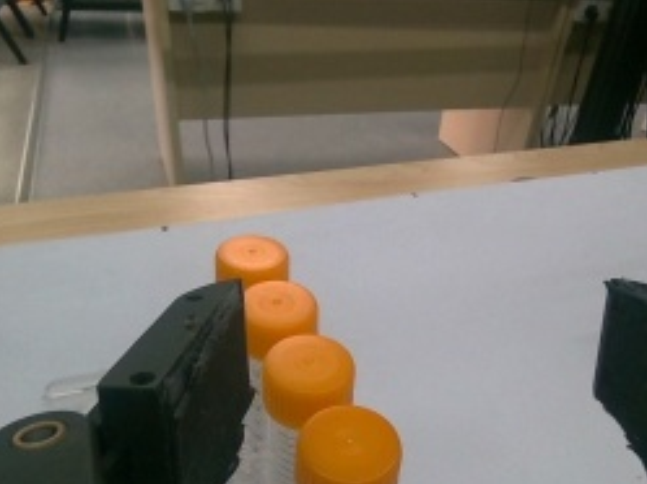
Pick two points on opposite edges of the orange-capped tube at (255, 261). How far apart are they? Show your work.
Real span ~ 1.9 cm
Opposite edges: (216, 261), (287, 261)
Span in the image = 287 - 216 = 71 px
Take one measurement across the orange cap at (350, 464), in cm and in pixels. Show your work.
Real span ~ 1.9 cm
Opposite edges: (297, 464), (398, 464)
Span in the image = 398 - 297 = 101 px
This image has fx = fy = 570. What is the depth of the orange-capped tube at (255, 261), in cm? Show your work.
Distance from the camera = focal length * real span / span in the image = 570 * 1.9 / 71 = 15.3 cm
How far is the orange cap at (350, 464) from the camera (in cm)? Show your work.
Distance from the camera = focal length * real span / span in the image = 570 * 1.9 / 101 = 10.7 cm
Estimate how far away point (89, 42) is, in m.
3.220
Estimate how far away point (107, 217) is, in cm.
43.1
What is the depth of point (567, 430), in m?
0.279
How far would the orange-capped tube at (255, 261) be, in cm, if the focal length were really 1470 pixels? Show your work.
Distance from the camera = focal length * real span / span in the image = 1470 * 1.9 / 71 = 39.3 cm
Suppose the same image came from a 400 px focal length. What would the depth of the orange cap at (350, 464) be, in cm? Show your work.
Distance from the camera = focal length * real span / span in the image = 400 * 1.9 / 101 = 7.5 cm
